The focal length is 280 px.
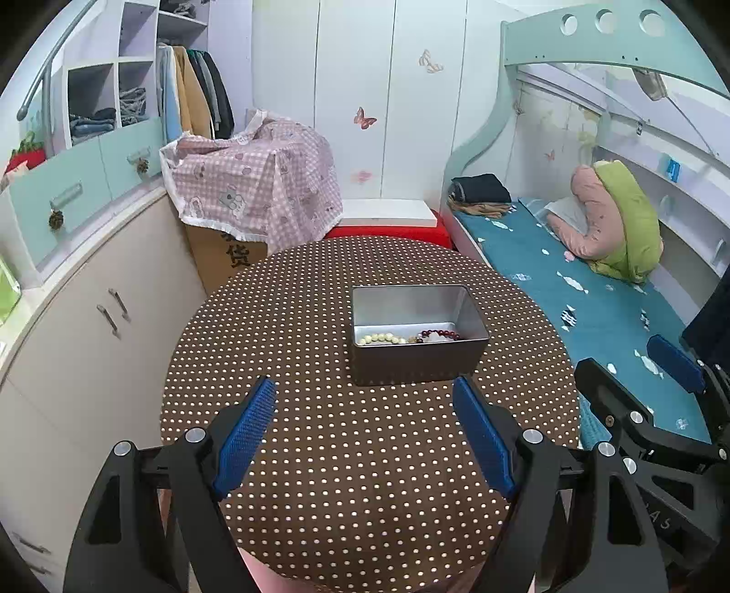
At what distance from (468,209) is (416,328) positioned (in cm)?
127.2

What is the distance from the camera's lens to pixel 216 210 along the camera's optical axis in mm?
873

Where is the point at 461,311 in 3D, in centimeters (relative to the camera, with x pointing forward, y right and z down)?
(35.5, 12.5, 0.8)

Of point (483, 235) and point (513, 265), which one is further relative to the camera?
point (483, 235)

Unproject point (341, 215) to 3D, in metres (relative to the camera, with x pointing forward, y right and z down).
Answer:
(1.428, -0.133, -0.471)

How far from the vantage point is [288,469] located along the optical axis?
0.761ft

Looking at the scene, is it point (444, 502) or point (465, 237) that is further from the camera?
point (465, 237)

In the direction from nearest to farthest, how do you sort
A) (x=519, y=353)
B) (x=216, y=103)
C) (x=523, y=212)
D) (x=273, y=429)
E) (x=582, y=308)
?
(x=273, y=429), (x=519, y=353), (x=582, y=308), (x=216, y=103), (x=523, y=212)

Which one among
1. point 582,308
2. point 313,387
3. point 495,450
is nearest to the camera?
point 495,450

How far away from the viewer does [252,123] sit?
1161mm

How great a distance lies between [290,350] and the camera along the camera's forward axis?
13.71 inches

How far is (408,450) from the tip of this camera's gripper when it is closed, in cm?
16.9

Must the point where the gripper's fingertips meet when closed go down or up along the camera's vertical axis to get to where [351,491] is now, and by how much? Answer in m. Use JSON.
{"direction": "down", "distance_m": 0.137}

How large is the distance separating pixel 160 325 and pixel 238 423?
1.004 m

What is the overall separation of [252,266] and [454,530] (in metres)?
0.505

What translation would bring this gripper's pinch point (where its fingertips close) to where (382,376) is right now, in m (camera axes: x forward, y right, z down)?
(0.170, 0.017, 0.042)

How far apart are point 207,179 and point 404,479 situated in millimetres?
1027

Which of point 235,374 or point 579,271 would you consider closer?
point 235,374

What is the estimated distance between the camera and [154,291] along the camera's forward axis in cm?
77.5

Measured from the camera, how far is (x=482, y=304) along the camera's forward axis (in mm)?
425

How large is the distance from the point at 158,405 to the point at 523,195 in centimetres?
227.7

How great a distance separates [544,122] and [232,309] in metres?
1.989

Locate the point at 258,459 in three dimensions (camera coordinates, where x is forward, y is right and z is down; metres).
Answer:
(0.237, -0.108, 0.153)

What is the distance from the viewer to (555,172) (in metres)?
1.467

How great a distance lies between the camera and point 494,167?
150.3 centimetres

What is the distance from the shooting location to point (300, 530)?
0.616ft

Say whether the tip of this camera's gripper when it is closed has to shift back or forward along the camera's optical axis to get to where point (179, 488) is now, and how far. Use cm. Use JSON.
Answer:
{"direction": "back", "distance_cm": 8.3}
